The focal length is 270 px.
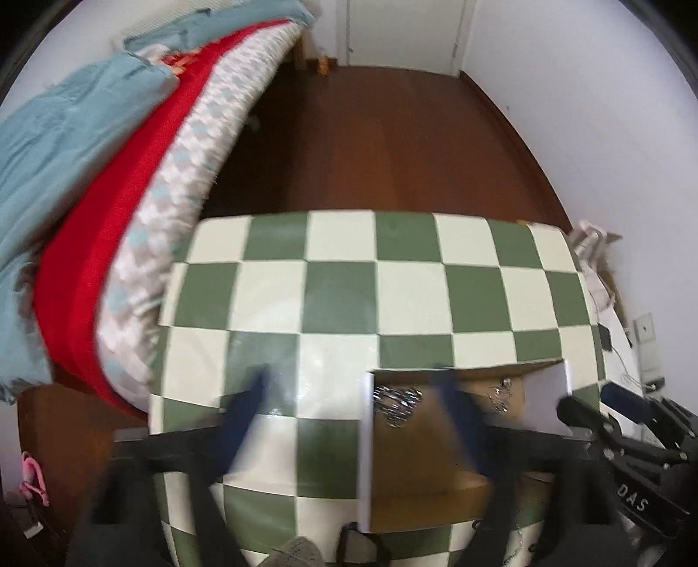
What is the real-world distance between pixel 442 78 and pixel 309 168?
146.7cm

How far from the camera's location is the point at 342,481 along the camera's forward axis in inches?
7.69

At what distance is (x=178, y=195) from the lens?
32.7 centimetres

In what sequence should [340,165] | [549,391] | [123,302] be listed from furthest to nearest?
[340,165] → [123,302] → [549,391]

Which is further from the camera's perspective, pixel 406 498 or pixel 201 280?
pixel 201 280

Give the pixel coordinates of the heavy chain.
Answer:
(397, 404)

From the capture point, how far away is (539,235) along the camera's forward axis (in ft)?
0.99

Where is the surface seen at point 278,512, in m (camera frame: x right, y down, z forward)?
(-0.067, 0.199, 0.179)

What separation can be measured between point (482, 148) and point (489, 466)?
136.7 centimetres

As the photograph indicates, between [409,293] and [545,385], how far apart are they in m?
0.17

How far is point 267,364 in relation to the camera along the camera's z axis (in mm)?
235

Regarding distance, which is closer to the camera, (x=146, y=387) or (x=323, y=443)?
(x=323, y=443)

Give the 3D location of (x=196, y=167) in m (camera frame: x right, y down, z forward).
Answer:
(-0.259, -0.215, 0.358)

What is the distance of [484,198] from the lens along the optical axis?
89.3 cm

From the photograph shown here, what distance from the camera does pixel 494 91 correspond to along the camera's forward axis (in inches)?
42.81

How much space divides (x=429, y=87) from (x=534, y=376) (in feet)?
5.93

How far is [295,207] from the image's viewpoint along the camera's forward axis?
2.764ft

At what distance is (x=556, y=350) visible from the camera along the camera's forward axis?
240 millimetres
